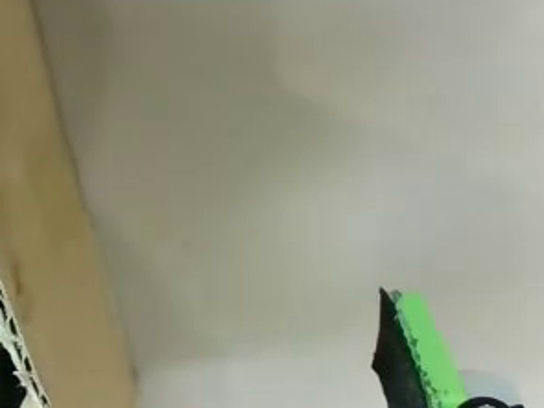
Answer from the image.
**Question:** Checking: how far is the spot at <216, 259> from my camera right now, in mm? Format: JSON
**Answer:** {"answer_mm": 305}

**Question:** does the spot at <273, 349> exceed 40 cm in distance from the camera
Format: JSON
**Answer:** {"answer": false}

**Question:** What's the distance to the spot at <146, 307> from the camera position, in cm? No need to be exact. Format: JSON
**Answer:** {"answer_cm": 32}

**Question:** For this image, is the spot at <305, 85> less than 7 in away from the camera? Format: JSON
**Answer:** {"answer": false}

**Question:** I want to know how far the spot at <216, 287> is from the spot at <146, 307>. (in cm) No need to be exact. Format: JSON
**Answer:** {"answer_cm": 4}

